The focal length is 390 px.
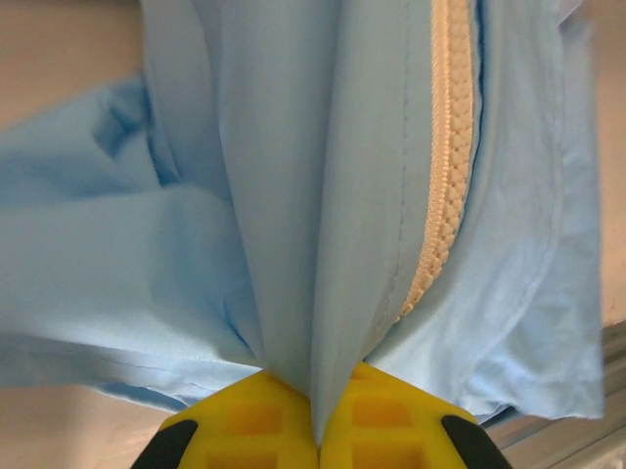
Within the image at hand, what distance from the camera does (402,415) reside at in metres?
0.068

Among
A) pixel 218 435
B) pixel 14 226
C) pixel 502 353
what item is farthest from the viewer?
pixel 502 353

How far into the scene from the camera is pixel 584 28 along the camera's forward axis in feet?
0.994

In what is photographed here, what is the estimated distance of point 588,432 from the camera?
0.305 meters

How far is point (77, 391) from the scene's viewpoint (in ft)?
0.595

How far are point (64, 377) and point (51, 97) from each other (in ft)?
0.419

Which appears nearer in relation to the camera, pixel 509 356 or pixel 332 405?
pixel 332 405

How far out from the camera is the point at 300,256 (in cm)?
8.9

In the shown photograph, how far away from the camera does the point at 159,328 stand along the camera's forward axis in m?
0.148

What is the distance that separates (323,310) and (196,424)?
0.100 ft

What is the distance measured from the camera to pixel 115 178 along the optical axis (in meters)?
0.160

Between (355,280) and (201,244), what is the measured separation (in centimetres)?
8.5

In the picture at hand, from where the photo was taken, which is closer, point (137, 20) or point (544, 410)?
point (137, 20)

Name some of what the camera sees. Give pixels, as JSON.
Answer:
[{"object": "zipper teeth", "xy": [445, 147]}]

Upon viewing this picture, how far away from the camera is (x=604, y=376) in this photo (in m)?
0.318

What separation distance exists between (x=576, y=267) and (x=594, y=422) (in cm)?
13.3

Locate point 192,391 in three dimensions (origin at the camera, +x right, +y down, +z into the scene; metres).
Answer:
(-0.057, 0.075, 0.181)

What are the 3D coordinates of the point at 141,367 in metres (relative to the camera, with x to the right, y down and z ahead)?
(-0.078, 0.061, 0.173)
